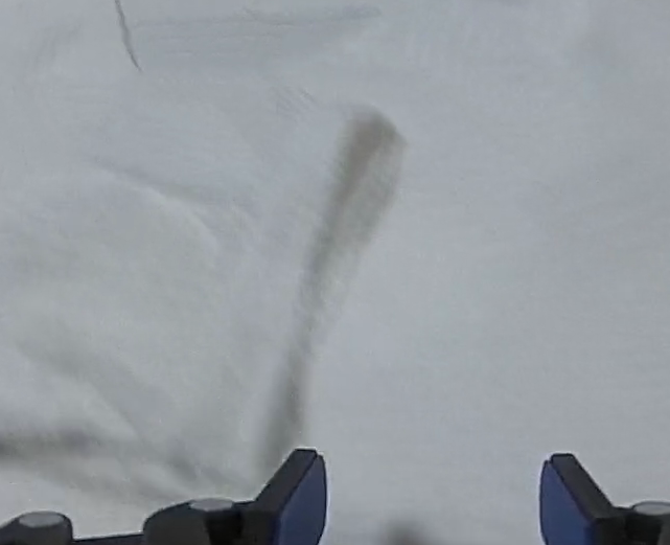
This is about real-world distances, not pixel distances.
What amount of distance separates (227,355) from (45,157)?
135 mm

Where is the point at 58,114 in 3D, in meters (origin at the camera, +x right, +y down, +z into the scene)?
(-0.121, -0.068, 0.326)

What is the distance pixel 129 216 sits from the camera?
0.915 feet

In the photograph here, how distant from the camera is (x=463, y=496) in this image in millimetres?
212

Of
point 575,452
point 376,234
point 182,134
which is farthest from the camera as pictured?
point 182,134

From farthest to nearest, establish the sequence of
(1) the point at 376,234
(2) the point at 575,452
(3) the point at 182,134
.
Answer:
(3) the point at 182,134, (1) the point at 376,234, (2) the point at 575,452

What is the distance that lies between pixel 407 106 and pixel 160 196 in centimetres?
9.4

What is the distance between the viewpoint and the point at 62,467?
24.5 centimetres

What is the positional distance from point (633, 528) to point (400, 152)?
18.8 cm

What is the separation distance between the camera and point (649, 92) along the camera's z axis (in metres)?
0.231

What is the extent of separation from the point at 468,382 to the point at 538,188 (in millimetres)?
67

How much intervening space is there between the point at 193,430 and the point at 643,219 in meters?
0.148

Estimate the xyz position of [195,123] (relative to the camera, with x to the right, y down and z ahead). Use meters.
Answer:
(-0.053, -0.056, 0.296)

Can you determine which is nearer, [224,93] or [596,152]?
[596,152]

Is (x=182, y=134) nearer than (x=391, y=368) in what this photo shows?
No

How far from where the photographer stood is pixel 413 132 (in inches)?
10.66

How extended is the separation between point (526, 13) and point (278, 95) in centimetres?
9.8

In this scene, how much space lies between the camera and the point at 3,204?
12.04 inches

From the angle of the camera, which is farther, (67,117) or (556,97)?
(67,117)

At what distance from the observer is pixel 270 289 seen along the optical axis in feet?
0.825

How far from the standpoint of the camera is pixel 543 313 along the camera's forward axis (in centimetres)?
22.8

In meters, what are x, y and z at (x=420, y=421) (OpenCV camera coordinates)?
(0.024, 0.042, 0.224)

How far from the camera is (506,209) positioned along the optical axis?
246 millimetres
